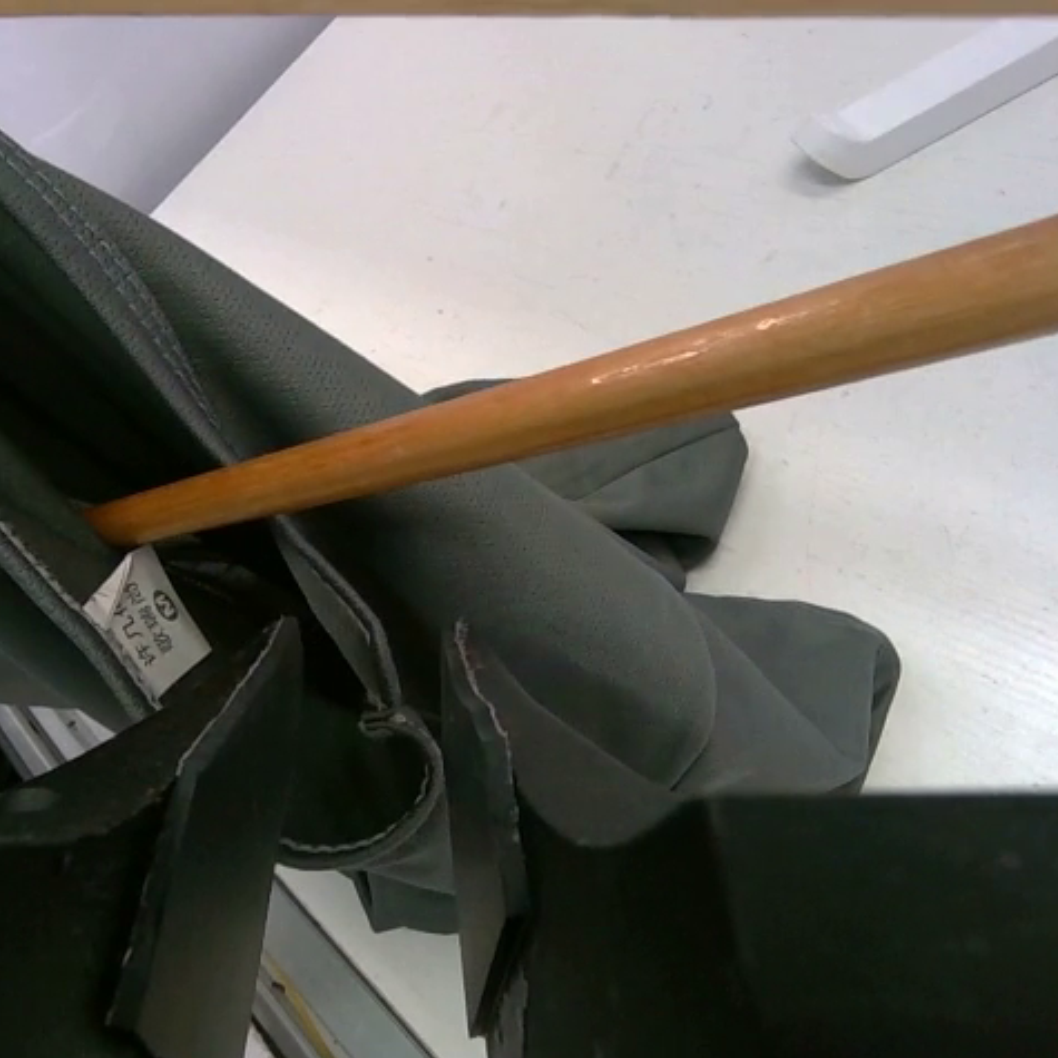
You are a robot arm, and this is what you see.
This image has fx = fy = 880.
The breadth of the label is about twenty-one millimetres.
